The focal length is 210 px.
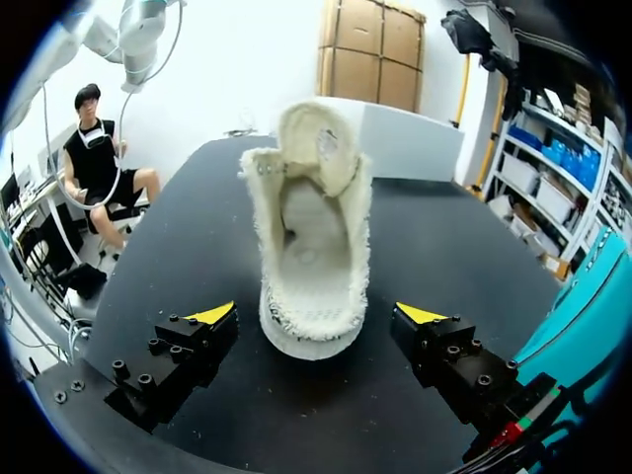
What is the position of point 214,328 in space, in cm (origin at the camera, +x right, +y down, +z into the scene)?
(-4.6, 4.2, 7.9)

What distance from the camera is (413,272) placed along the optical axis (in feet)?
0.66

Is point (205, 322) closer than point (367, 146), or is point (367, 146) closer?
point (205, 322)

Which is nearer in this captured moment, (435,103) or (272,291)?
(272,291)

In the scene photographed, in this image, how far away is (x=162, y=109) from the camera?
1011 mm

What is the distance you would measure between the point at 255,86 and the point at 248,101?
11.9 cm

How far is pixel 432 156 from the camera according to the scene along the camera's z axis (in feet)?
1.29

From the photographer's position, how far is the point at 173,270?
172 mm

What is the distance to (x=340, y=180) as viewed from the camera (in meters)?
0.18

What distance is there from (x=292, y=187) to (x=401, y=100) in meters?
1.56

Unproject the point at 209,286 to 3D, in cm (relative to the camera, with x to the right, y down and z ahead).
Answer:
(-9.5, 4.6, 16.5)

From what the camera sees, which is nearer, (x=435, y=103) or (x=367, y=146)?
(x=367, y=146)

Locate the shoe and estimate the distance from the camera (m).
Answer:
(308, 248), 0.200 m

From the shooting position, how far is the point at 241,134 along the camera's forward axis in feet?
4.02

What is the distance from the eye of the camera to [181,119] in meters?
1.12

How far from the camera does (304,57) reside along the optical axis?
3.458 feet

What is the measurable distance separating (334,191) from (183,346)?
0.564 ft

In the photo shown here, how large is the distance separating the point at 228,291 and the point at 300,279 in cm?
6.4
